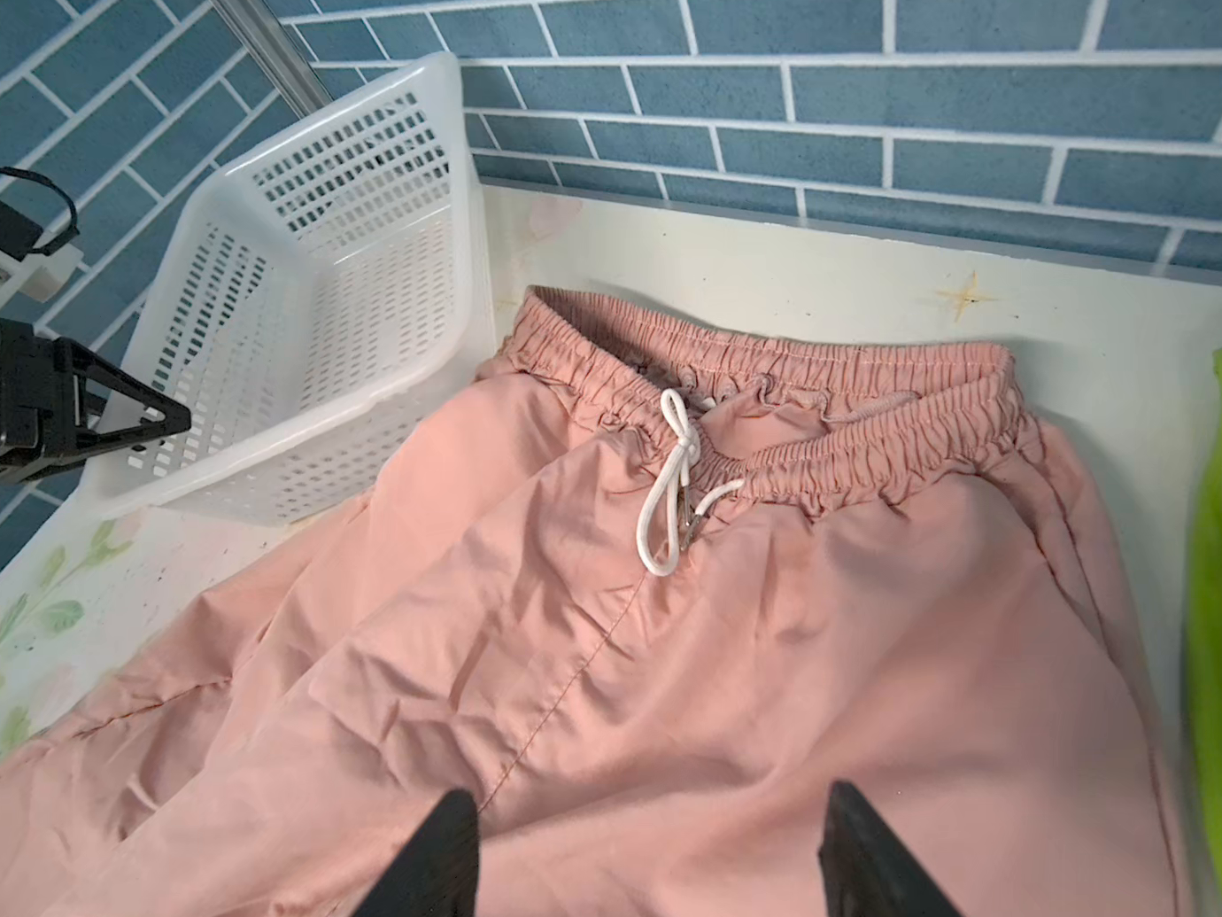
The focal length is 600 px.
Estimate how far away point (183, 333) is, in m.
0.45
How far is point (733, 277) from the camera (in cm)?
41.7
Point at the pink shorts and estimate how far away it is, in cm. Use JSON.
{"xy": [886, 632], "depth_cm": 27.2}
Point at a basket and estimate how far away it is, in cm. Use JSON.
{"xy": [314, 329], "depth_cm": 55.7}
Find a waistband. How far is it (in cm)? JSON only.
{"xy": [934, 402], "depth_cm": 27.6}
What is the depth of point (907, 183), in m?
0.39
